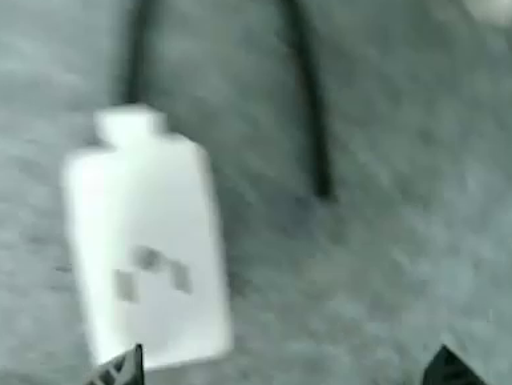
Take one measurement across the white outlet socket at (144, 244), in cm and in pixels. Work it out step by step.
True span ~ 5.9 cm
Endpoints: (126, 105), (161, 366)
Span in pixels = sqrt((161 - 126)**2 + (366 - 105)**2) = 263 px
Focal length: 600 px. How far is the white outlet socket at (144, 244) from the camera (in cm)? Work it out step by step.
Depth = focal length * true span / span in pixels = 600 * 5.9 / 263 = 13.5 cm
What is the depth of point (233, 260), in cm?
13.8
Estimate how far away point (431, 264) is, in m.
0.139
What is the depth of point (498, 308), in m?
0.140
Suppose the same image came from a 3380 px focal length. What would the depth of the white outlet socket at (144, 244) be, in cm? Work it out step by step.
Depth = focal length * true span / span in pixels = 3380 * 5.9 / 263 = 75.8 cm
